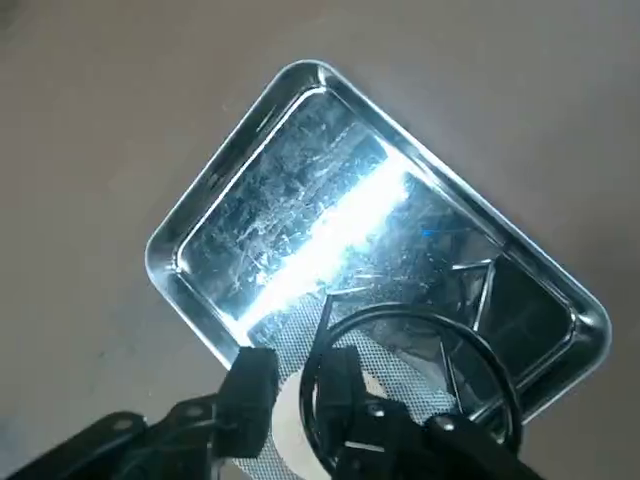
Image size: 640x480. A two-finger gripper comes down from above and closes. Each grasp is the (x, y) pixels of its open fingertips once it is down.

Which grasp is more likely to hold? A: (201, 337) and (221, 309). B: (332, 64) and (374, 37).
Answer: A

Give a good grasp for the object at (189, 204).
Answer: [[377, 149], [420, 124]]

